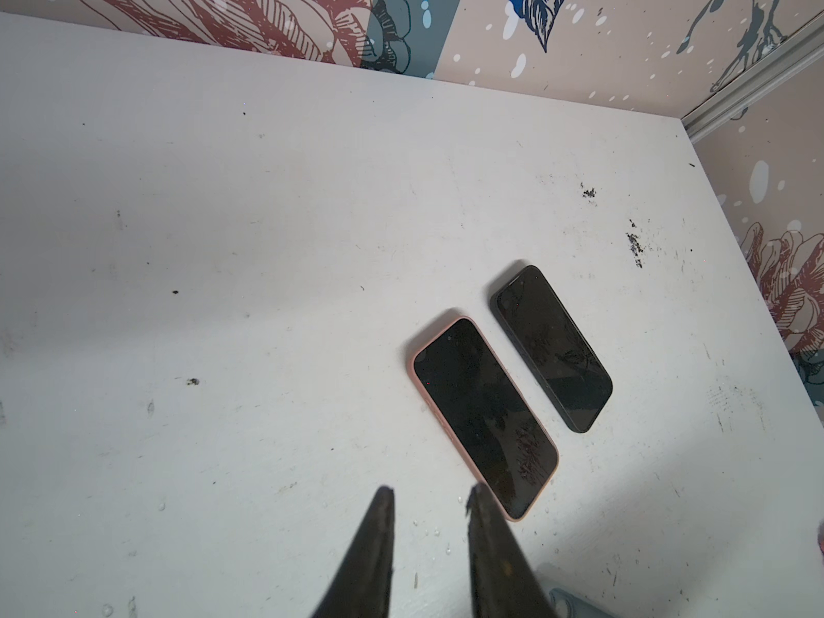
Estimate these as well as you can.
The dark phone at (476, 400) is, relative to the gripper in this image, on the right.
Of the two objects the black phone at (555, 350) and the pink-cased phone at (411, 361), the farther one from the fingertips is the black phone.
